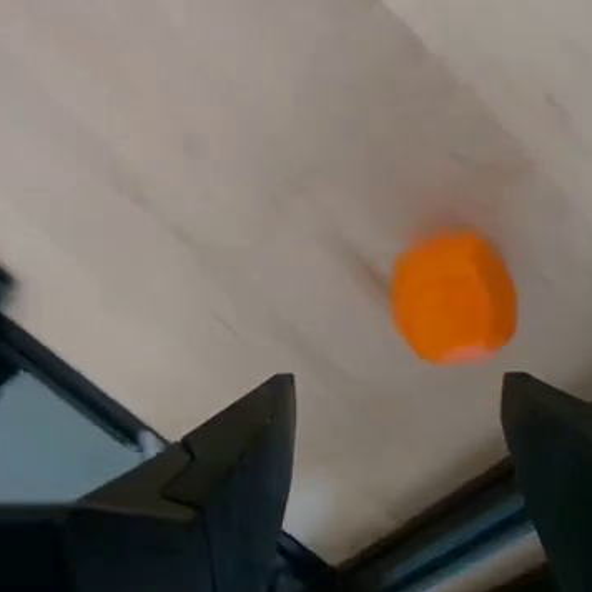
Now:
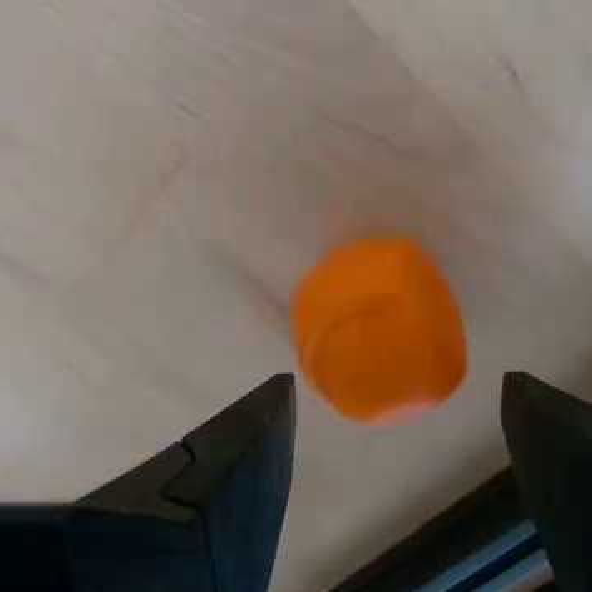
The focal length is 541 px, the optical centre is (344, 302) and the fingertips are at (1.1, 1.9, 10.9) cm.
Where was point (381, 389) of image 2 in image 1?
[450, 340]
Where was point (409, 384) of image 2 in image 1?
[471, 338]
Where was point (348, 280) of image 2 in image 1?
[429, 255]
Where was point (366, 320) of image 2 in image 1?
[443, 287]
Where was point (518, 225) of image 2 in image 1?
[565, 224]
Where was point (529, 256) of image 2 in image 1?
[574, 249]
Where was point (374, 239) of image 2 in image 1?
[451, 231]
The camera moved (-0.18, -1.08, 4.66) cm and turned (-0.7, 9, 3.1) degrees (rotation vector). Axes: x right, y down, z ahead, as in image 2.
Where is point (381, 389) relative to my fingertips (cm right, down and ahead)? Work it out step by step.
Match in image 1: (450, 340)
Lens distortion: small
Corrected for the turn = (450, 340) rotated by (0.7, -9, -3.1) degrees = (365, 329)
Parallax in y = 329 - 389 = -60 px
Pixels from centre = 329 - 302 = 27 px
Depth = (focal length * move down - pixels from centre * move ahead) / parallax = (541 * (-1.08) - 27 * 4.66) / (-60) = (-584.28 - 125.82) / (-60) = -710.1 / (-60) = 11.8 cm
Right of the camera = (x - centre x) * depth / focal length = (381 - 344) * 11.8 / 541 = 0.8 cm
Down from the camera = (y - centre y) * depth / focal length = (389 - 302) * 11.8 / 541 = 1.9 cm
Offset = (right, down, depth) - fingertips = (0.8, 1.9, 11.8) - (1.1, 1.9, 10.9) = (-0.3, 0.0, 0.9) cm
Would closing now pinch that exact spot? maybe
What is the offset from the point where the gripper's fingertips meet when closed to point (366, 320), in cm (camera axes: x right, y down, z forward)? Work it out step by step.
Match in image 1: (443, 287)
Lens distortion: small
Corrected for the turn = (443, 287) rotated by (0.7, -9, -3.1) degrees = (356, 278)
Parallax in y = 278 - 320 = -42 px
Pixels from centre = 278 - 302 = -24 px
Depth = (focal length * move down - pixels from centre * move ahead) / parallax = (541 * (-1.08) - (-24) * 4.66) / (-42) = (-584.28 - (-111.84)) / (-42) = -472.44 / (-42) = 11.2 cm
Right of the camera = (x - centre x) * depth / focal length = (366 - 344) * 11.2 / 541 = 0.5 cm
Down from the camera = (y - centre y) * depth / focal length = (320 - 302) * 11.2 / 541 = 0.4 cm
Offset = (right, down, depth) - fingertips = (0.5, 0.4, 11.2) - (1.1, 1.9, 10.9) = (-0.6, -1.5, 0.3) cm
Would closing now pinch that exact spot? maybe
